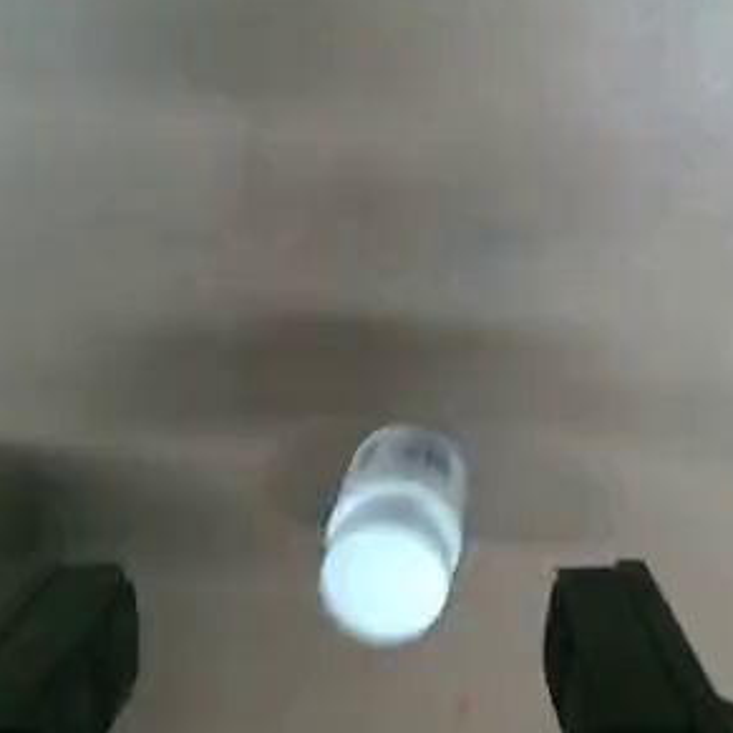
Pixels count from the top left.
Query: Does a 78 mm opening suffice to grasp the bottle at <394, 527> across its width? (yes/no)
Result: yes
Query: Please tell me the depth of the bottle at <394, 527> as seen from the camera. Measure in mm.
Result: 234 mm
